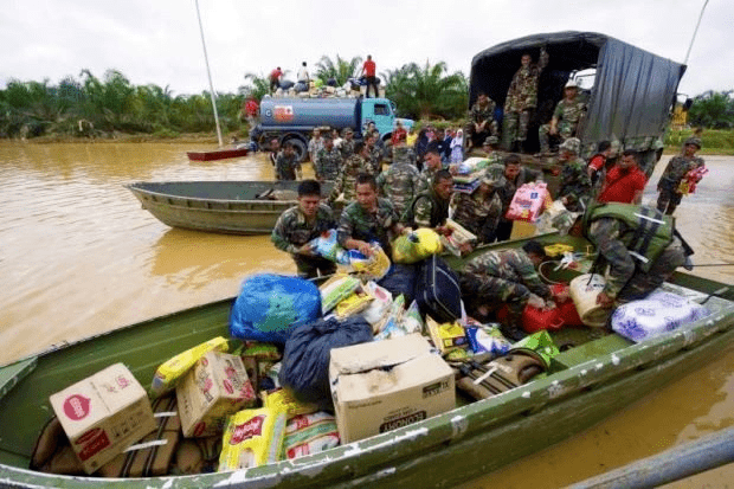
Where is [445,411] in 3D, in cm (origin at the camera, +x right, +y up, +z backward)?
(40, -86, -198)

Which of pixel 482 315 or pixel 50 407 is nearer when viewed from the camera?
pixel 50 407

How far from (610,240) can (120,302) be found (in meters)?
5.28

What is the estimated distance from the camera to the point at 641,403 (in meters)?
2.95

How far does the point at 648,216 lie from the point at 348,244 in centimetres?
232

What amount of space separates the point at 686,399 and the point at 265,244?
5.69m

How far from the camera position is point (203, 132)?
85.6 ft

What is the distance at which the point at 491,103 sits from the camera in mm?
7406

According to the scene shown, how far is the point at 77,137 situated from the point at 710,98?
137 feet

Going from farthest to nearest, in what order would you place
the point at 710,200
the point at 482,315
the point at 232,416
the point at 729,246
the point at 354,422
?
the point at 710,200 → the point at 729,246 → the point at 482,315 → the point at 232,416 → the point at 354,422

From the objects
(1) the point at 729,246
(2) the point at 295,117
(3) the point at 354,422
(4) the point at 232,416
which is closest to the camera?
(3) the point at 354,422

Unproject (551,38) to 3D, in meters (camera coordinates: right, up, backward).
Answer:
(2.84, 3.18, -5.95)

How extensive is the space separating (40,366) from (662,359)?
3.88 m

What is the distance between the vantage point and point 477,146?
7.83m

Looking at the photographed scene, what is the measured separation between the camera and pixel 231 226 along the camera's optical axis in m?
6.69

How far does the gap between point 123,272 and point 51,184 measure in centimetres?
869

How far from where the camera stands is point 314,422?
210cm

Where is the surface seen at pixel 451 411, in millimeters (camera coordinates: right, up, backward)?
(401, -791, -1830)

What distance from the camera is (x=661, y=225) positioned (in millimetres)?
2820

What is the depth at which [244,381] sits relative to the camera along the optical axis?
2.28m

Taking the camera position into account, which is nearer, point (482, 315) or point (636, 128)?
point (482, 315)

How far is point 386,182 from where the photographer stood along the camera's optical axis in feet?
17.9

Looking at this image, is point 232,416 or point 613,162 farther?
point 613,162
